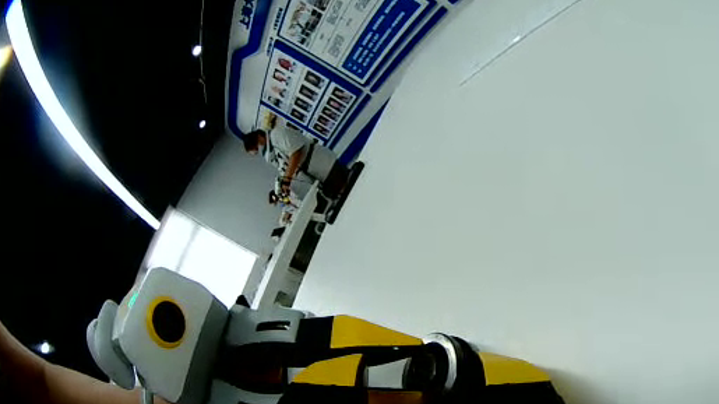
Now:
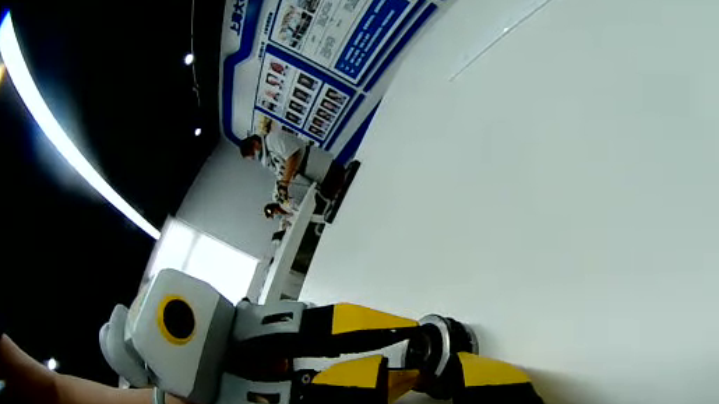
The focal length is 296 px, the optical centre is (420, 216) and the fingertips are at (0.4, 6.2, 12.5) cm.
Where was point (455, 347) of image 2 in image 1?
[462, 367]
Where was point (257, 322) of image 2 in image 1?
[252, 328]
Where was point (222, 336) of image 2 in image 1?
[214, 341]
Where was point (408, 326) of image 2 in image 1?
[411, 344]
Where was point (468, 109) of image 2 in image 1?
[478, 117]
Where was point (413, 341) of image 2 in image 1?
[416, 360]
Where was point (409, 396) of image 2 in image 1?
out of view
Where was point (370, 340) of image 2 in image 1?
[369, 356]
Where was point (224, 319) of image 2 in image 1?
[216, 323]
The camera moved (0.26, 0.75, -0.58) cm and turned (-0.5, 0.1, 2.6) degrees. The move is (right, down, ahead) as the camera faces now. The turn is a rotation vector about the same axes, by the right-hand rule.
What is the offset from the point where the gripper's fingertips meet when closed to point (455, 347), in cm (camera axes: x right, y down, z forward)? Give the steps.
In image 1: (462, 367)
Lens distortion: too large to triangulate
Estimated depth ≈ 12.2 cm
Right of the camera ≈ 1.6 cm
Down from the camera ≈ 5.8 cm
From the fingertips = (right, down, depth) - fingertips = (1.6, 5.8, 12.2) - (0.4, 6.2, 12.5) = (1.2, -0.4, -0.3) cm
Is that point where the fingertips would close? yes
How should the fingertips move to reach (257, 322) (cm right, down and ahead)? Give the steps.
In image 1: (252, 328)
Lens distortion: too large to triangulate
Estimated depth ≈ 15.3 cm
Right of the camera ≈ -10.0 cm
Down from the camera ≈ 6.5 cm
From the fingertips = (right, down, depth) - fingertips = (-10.0, 6.5, 15.3) - (0.4, 6.2, 12.5) = (-10.4, 0.3, 2.8) cm
Is that point where the fingertips would close? no
